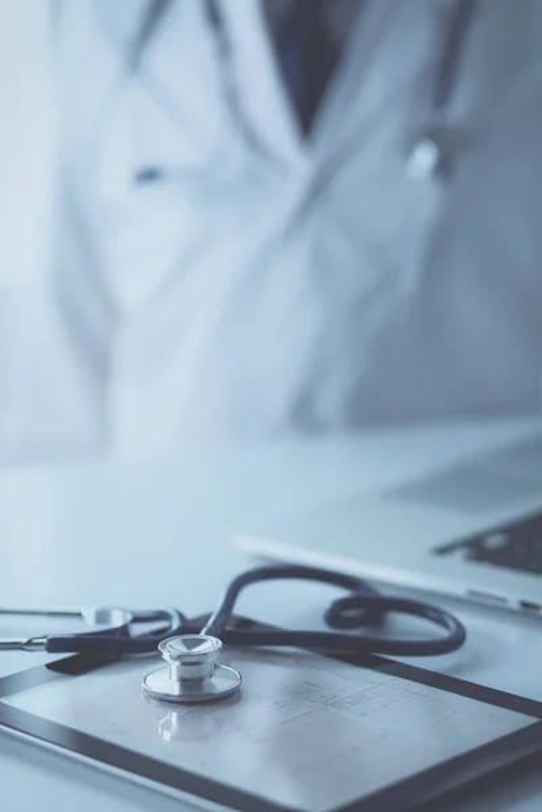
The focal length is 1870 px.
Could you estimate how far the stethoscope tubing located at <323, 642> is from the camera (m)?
Its depth is about 0.935 m.
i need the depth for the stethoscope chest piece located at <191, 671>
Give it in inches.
Maybe 34.8 in.
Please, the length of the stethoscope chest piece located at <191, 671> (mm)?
My estimate is 44 mm.
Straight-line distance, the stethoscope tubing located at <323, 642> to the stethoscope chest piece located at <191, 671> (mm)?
Somewhere around 83 mm.
